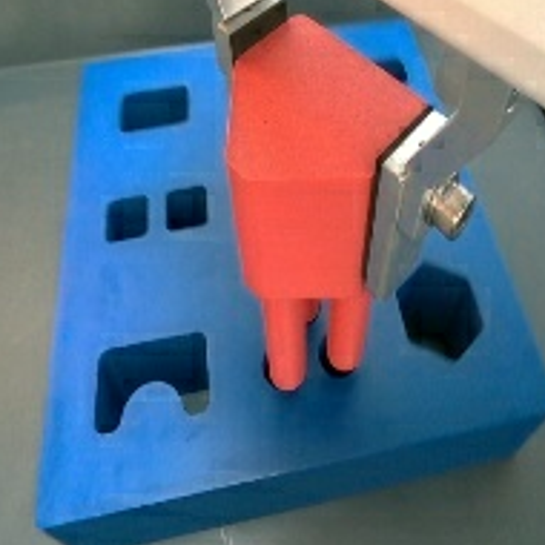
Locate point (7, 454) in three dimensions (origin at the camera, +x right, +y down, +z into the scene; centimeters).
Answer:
(-14.3, 7.4, 24.7)

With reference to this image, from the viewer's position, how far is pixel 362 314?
167mm

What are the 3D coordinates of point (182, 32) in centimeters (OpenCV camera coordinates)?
(-7.9, -15.7, 40.0)

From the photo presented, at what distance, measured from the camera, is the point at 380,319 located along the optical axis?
217 millimetres

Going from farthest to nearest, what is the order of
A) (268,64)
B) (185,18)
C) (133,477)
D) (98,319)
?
(185,18) → (98,319) → (133,477) → (268,64)

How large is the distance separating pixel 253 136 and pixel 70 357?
5.48 inches

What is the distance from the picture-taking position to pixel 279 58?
147 mm

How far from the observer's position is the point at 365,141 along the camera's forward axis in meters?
0.121

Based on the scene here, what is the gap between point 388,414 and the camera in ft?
0.641

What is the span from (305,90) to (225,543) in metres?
0.170

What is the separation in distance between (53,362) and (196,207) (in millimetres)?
101

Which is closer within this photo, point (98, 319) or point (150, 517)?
point (150, 517)

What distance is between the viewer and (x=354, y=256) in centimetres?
13.2

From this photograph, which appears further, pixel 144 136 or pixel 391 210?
pixel 144 136

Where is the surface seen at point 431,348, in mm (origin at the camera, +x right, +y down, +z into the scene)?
(95, 34, 260)

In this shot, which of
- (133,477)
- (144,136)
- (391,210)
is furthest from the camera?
(144,136)

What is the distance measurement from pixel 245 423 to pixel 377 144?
11.5 cm

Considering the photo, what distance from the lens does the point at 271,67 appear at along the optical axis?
0.144 meters

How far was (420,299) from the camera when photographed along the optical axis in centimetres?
24.7

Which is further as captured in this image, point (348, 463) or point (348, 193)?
point (348, 463)

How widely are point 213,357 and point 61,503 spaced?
0.077m

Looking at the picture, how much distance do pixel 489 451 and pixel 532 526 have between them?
0.036m

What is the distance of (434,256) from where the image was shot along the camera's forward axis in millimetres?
232
